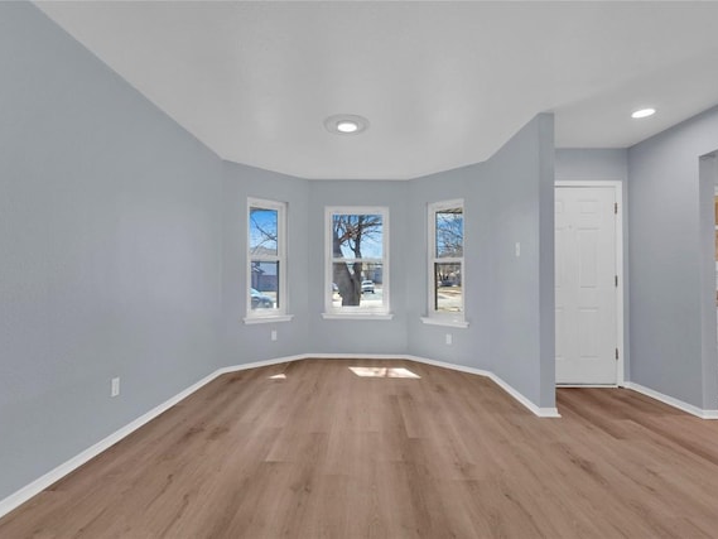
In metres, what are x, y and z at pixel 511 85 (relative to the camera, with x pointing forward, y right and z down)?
(2.28, 1.06, -1.28)

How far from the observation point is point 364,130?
2.99 meters

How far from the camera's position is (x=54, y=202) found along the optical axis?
1.77m

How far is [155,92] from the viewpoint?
7.91 feet

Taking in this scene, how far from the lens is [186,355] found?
308cm

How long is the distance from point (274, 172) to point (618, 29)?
3510 millimetres

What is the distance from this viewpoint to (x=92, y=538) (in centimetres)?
141

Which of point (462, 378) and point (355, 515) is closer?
point (355, 515)

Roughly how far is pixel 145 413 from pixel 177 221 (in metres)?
1.59

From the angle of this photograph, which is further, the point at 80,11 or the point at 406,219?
the point at 406,219

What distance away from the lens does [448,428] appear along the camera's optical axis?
2449mm

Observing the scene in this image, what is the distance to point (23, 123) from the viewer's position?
5.29 ft

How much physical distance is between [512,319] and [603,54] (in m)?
2.17

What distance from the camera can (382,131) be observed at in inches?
119

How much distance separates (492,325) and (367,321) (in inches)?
63.8

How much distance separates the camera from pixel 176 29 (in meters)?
1.76

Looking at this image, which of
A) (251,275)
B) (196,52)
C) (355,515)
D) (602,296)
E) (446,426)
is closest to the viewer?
(355,515)

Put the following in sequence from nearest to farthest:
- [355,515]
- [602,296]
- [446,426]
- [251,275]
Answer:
[355,515] < [446,426] < [602,296] < [251,275]

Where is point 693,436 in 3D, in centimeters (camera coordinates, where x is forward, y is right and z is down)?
(236, 240, 120)

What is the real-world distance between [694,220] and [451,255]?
2243mm

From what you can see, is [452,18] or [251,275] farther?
[251,275]

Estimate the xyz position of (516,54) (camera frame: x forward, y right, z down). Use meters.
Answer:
(1.96, 0.94, -1.28)

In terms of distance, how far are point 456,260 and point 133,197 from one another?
11.3 ft
